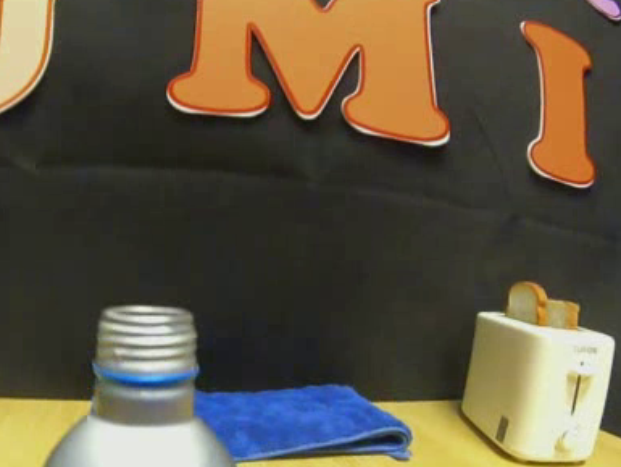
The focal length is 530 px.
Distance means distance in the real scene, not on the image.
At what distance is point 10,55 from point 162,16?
18.3 cm

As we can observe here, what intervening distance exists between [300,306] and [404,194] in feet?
0.71

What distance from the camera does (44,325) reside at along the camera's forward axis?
52.1 cm

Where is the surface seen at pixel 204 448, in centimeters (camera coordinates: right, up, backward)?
(-2.4, -5.9, -11.3)

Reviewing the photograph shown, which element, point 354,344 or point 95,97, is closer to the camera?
point 95,97

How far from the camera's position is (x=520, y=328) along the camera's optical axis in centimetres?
56.5

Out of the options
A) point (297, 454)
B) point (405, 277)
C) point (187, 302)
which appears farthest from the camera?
point (405, 277)

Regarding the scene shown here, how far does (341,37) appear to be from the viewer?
63.1cm

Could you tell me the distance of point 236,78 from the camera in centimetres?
58.3

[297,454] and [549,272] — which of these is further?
[549,272]

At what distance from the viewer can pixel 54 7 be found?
51.6 centimetres

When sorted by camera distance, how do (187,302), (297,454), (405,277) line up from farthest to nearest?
(405,277), (187,302), (297,454)

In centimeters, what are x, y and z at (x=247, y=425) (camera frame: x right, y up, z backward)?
(-5.6, -21.3, -47.6)

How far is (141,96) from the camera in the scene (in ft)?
1.81

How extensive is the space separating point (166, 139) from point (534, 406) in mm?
521

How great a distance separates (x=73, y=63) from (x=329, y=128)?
30.7cm

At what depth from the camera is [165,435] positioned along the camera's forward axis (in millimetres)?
109

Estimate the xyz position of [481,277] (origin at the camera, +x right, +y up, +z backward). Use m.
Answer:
(0.245, -0.053, -0.707)

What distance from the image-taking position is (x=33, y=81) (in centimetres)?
50.8

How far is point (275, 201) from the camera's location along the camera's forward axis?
0.61 meters

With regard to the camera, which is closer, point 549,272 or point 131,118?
point 131,118

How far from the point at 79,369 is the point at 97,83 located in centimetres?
38.5

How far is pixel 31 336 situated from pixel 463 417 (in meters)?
0.58
